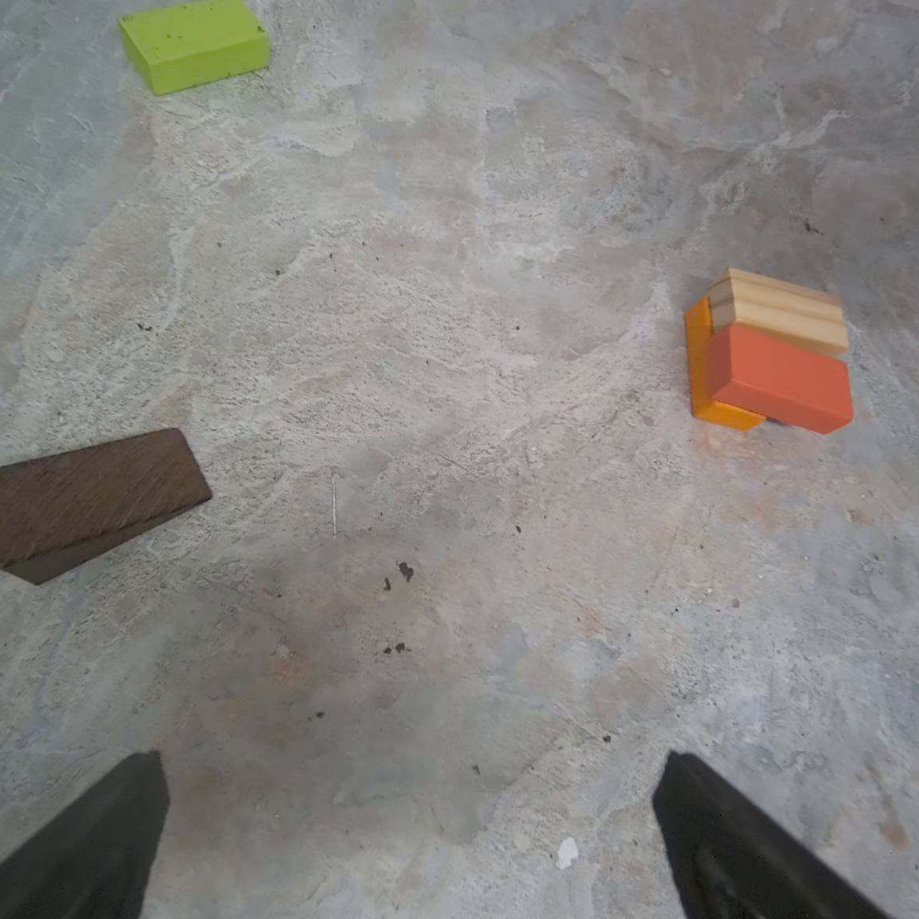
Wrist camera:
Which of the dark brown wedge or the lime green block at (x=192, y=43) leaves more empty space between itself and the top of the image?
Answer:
The dark brown wedge
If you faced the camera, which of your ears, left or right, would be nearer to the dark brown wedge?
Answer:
Right
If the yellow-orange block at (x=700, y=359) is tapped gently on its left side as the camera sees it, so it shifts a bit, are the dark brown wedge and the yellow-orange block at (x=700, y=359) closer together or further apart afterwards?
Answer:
Further apart
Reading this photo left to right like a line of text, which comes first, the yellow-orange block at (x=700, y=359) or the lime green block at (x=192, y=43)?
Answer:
The lime green block
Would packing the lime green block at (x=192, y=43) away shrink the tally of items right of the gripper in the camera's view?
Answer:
No
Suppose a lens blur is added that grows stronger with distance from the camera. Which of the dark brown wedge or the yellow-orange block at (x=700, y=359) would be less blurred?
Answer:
The dark brown wedge
